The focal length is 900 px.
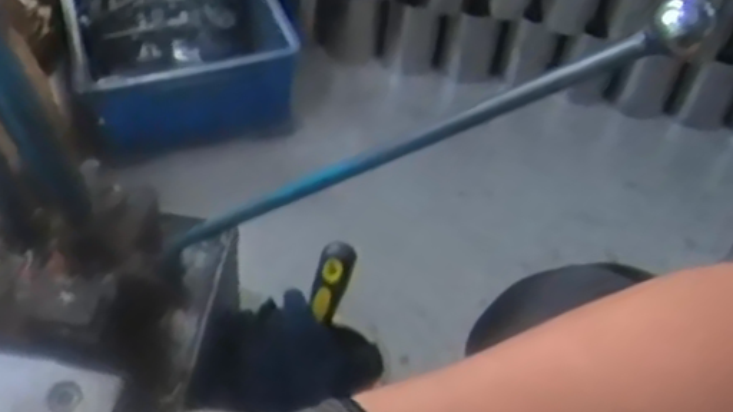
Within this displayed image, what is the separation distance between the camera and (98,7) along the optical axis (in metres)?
1.289

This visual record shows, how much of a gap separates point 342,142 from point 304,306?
1.712 feet

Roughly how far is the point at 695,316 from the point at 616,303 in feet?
0.120

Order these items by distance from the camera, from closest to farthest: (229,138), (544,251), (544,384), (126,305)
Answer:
(544,384)
(126,305)
(544,251)
(229,138)

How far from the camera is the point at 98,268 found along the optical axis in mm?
704

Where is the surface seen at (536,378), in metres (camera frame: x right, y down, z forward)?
(0.080, 0.081, 0.428)

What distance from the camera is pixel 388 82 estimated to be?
1413mm

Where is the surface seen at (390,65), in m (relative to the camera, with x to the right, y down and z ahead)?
(0.037, -0.223, 1.428)

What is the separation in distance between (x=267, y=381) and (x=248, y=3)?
0.762 metres

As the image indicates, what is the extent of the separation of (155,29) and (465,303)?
2.018ft

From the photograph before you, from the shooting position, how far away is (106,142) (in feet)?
3.957

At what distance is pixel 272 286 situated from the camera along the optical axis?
1.299 metres

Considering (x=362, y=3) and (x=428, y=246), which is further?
(x=362, y=3)

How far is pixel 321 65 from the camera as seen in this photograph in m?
1.387

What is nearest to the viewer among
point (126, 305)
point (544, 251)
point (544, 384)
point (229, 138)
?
point (544, 384)

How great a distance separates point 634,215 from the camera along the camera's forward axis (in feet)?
4.144

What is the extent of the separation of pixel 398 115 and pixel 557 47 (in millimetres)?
260

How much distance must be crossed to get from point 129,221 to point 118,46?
659 mm

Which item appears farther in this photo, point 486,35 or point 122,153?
point 486,35

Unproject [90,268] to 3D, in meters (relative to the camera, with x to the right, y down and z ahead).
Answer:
(-0.217, 0.049, 0.703)

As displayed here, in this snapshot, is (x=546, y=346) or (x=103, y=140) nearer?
(x=546, y=346)

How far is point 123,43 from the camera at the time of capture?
1.321m

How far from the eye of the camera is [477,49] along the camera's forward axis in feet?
4.707
